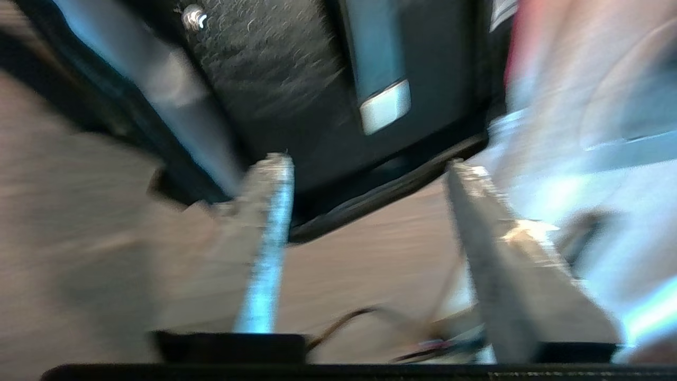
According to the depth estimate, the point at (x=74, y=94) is 24.3cm from the camera.
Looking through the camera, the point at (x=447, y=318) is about 81.8cm away.
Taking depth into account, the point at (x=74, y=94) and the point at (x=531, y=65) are 48.4cm apart.
